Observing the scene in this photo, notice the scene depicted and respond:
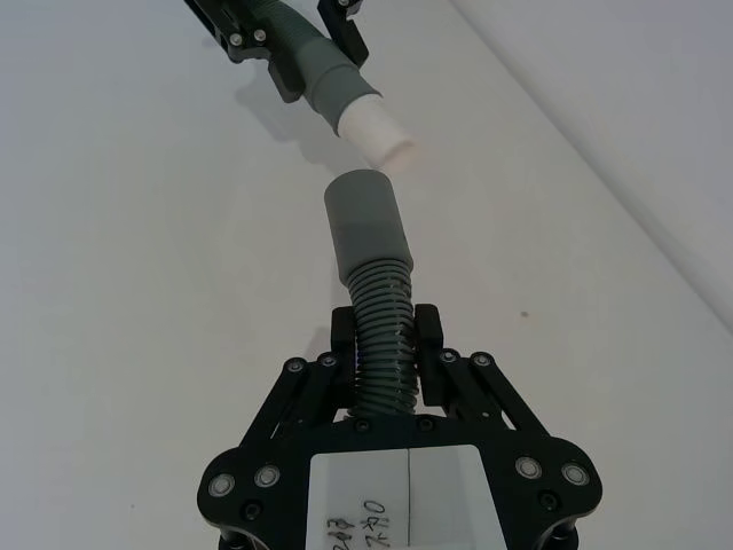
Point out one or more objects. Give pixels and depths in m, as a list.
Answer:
- cuff (367, 222): 0.167 m

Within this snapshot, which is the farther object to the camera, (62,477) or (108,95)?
(108,95)

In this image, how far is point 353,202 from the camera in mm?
169

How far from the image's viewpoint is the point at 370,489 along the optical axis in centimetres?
9.9

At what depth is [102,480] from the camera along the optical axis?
205 millimetres

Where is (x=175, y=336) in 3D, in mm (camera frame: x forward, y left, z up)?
(241, 104, -33)

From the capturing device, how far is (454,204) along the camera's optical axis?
12.41 inches

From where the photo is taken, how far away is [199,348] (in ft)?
0.788

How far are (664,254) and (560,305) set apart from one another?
106 millimetres

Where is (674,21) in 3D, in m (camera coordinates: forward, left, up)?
(0.320, -0.219, 0.182)

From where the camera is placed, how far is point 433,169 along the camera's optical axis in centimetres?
32.8

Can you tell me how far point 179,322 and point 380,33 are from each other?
30.5 centimetres

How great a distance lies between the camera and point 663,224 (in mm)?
342

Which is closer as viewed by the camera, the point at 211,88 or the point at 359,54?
the point at 359,54

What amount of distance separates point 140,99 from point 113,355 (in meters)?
0.189

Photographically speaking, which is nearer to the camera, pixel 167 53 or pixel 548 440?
pixel 548 440

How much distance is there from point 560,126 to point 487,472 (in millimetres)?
353

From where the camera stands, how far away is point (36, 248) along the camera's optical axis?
252 millimetres
